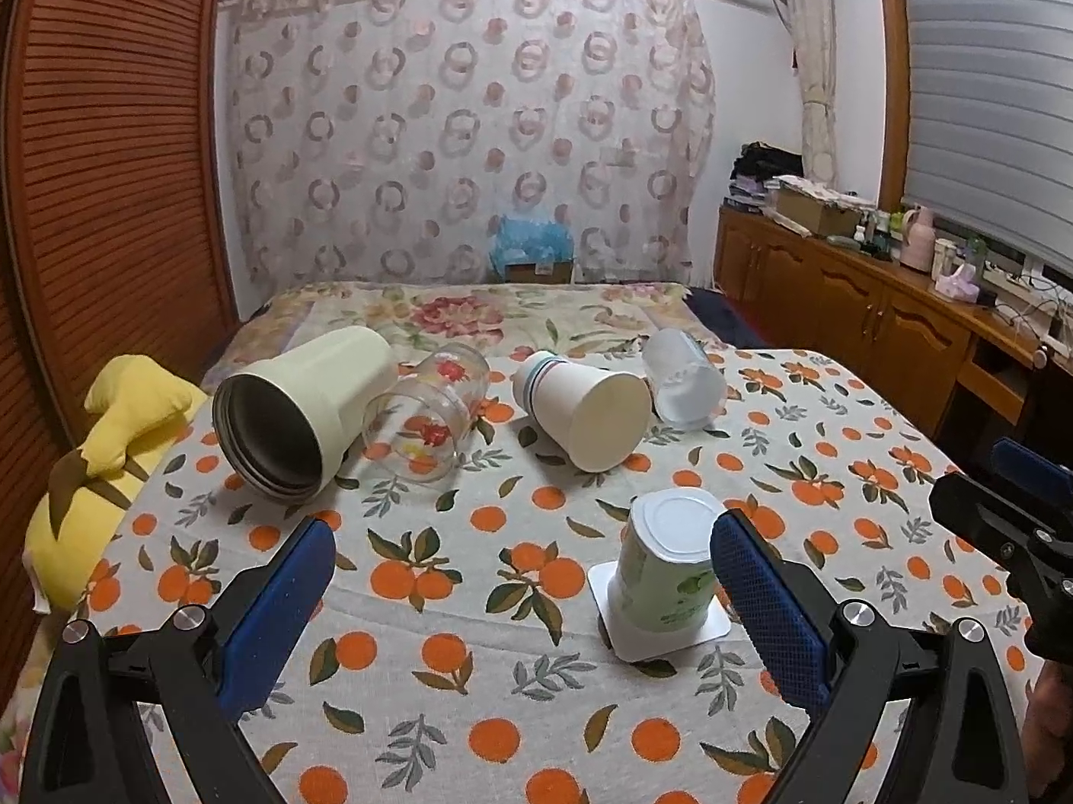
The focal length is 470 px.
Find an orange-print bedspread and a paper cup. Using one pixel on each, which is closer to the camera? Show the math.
Orange-print bedspread: at (525, 705), depth ≈ 17.0 cm
Paper cup: at (586, 408), depth ≈ 28.7 cm
Depths: 17.0 < 28.7
Answer: orange-print bedspread
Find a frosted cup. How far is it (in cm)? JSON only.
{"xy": [685, 378], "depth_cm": 37.0}
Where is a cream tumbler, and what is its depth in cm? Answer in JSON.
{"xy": [299, 413], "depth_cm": 23.7}
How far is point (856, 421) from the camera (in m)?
0.369
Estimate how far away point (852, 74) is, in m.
1.405
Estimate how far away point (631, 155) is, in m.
2.001
